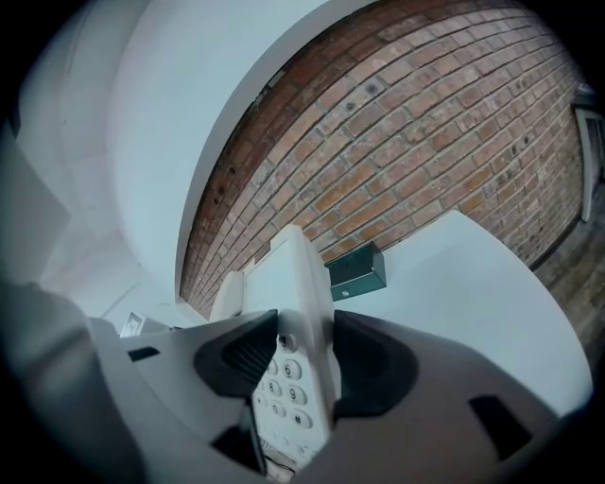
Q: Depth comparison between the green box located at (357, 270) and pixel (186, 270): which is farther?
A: pixel (186, 270)
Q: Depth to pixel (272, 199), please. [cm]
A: 54.0 cm
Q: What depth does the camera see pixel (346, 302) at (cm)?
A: 45.0 cm
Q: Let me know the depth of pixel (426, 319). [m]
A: 0.225 m
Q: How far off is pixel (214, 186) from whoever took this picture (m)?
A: 0.588 m
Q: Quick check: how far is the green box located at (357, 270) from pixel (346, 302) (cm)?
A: 12.0 cm
